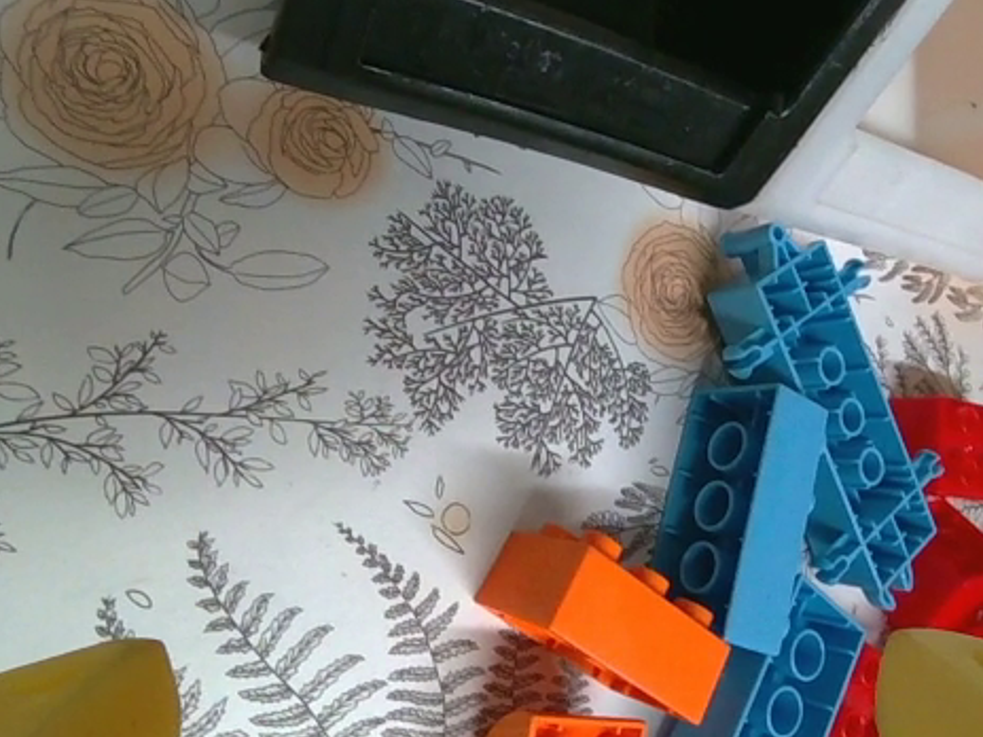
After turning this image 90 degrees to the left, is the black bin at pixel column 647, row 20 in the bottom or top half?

top

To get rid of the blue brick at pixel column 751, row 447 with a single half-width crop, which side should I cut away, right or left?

right

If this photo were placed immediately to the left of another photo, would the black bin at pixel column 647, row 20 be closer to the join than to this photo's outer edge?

yes

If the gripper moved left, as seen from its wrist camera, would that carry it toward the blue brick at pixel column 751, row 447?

no

